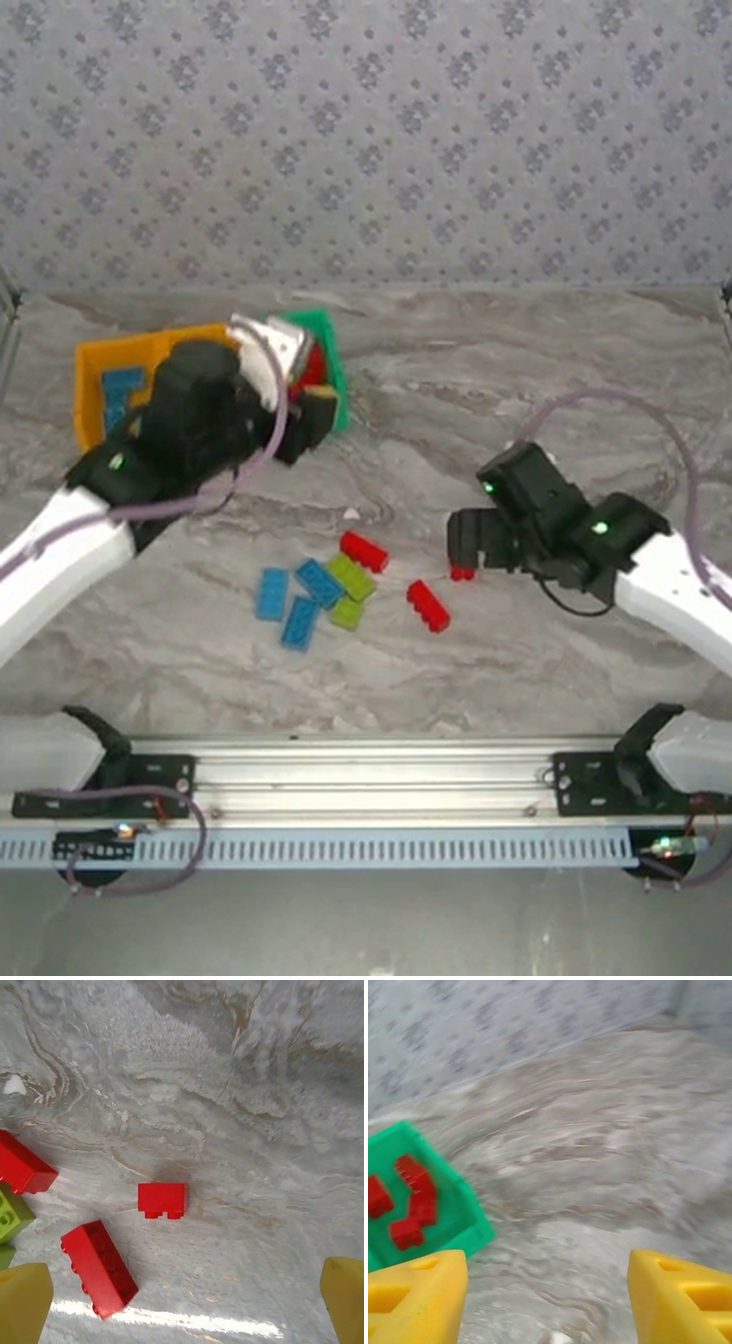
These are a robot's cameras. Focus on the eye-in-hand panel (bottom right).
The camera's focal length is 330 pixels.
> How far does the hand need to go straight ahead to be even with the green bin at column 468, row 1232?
approx. 207mm
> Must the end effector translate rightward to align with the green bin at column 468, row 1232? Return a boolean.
false
